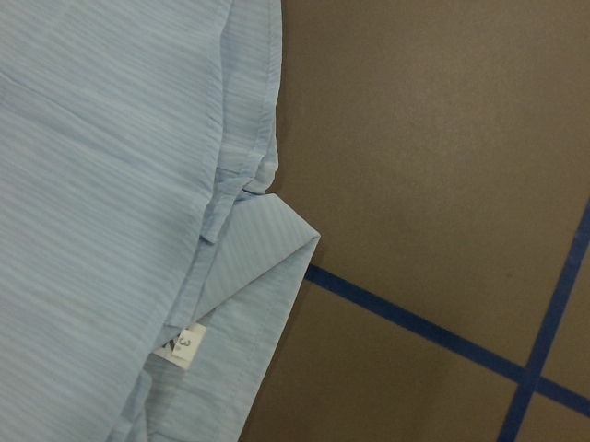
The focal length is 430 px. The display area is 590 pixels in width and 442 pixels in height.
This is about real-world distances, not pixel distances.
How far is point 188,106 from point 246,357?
15.4 cm

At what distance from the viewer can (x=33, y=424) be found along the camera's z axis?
0.23 metres

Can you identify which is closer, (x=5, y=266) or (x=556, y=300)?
(x=5, y=266)

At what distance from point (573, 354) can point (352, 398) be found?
0.450ft

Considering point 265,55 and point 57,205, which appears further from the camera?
point 265,55

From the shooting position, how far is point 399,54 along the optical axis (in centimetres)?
27.5

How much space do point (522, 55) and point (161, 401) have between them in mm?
311

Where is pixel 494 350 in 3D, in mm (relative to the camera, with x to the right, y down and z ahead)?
(118, 78, 253)

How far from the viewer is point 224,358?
23.9 cm

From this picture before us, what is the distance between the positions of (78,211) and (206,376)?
0.392 feet

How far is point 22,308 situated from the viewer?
0.773 feet

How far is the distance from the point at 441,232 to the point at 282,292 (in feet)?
0.34

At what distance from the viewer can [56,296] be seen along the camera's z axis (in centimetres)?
23.8

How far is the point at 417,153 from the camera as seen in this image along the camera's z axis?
266mm

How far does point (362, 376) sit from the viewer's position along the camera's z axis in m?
0.24

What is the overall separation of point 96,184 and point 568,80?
0.31m

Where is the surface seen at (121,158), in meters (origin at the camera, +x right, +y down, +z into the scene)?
(-0.103, -0.036, 0.252)

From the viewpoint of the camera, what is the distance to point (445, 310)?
0.834 feet

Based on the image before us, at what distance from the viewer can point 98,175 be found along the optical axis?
25.0 cm

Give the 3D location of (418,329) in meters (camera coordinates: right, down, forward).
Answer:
(0.072, 0.065, 0.252)

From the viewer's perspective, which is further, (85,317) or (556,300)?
(556,300)
